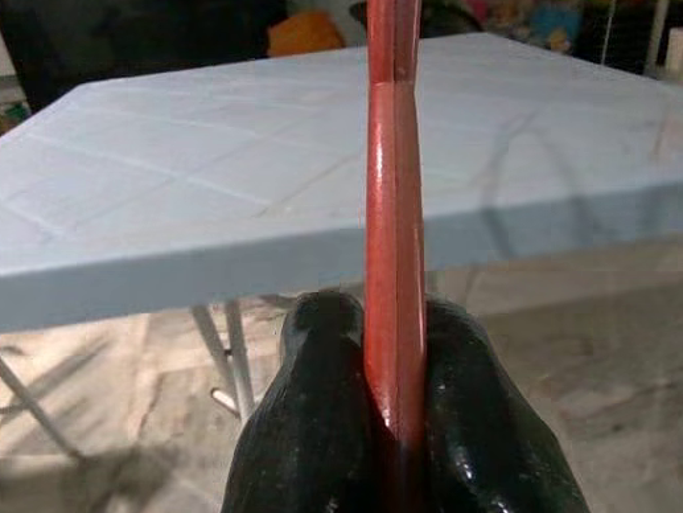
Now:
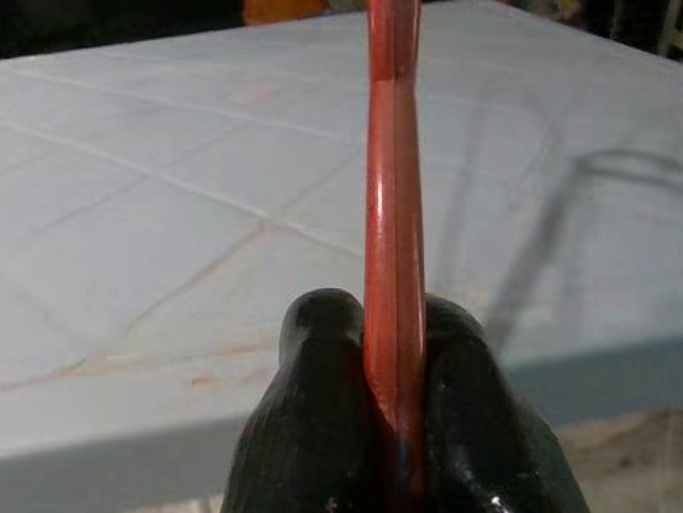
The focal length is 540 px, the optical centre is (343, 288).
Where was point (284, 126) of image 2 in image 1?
[337, 108]
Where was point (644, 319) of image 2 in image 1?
[579, 182]
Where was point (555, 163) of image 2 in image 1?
[532, 120]
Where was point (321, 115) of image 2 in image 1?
[363, 102]
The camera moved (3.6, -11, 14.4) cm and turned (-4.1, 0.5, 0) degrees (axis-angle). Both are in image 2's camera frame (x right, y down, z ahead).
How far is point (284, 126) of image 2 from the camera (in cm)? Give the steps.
In image 1: (337, 108)
Lens distortion: small
Corrected for the turn = (337, 108) rotated by (4.1, -0.5, 0) degrees = (332, 64)
Parallax in y = 64 − 126 = -62 px
Pixels from centre = 64 − 288 = -224 px
Depth = (focal length × move down − pixels from centre × move ahead) ÷ parallax = (540 × (-11) − (-224) × 14.4) ÷ (-62) = (-5940 − (-3225.6)) ÷ (-62) = -2714.4 ÷ (-62) = 43.8 cm
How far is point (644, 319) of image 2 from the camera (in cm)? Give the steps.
In image 1: (579, 182)
Lens distortion: small
Corrected for the turn = (579, 182) rotated by (4.1, -0.5, 0) degrees = (577, 142)
Parallax in y = 142 − 319 = -177 px
Pixels from centre = 142 − 288 = -146 px
Depth = (focal length × move down − pixels from centre × move ahead) ÷ parallax = (540 × (-11) − (-146) × 14.4) ÷ (-177) = (-5940 − (-2102.4)) ÷ (-177) = -3837.6 ÷ (-177) = 21.7 cm
